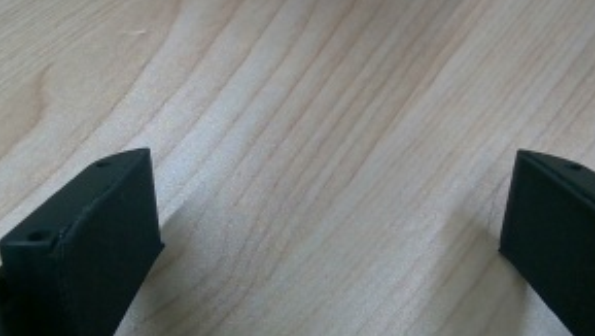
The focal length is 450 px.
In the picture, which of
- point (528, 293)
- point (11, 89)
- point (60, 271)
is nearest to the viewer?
point (60, 271)

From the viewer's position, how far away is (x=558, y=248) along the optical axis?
0.075 m

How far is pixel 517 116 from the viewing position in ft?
0.391

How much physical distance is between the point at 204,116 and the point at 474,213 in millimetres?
72

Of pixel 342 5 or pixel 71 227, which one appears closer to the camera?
pixel 71 227

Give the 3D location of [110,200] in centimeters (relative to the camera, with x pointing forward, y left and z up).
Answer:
(7.3, 3.1, -0.5)

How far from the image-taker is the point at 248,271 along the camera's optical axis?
0.100m

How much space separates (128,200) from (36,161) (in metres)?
0.048

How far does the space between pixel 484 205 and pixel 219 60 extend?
0.261ft

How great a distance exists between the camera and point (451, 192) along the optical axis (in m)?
0.109

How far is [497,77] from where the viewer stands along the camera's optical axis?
0.409 ft

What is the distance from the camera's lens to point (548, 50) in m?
0.129

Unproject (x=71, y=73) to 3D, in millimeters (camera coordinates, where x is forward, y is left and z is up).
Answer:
(123, 62, 26)

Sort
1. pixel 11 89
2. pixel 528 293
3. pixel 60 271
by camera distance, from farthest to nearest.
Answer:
pixel 11 89
pixel 528 293
pixel 60 271

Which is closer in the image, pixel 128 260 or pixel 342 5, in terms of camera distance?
pixel 128 260

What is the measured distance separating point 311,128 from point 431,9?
5.6 centimetres

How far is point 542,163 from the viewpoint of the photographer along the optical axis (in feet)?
0.263

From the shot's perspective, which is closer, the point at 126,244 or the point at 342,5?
the point at 126,244

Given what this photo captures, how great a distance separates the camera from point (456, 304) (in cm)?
9.8

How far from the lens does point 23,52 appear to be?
126 millimetres

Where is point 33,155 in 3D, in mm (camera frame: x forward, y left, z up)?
(112, 66, 3)

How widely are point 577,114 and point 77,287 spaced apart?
0.125 m
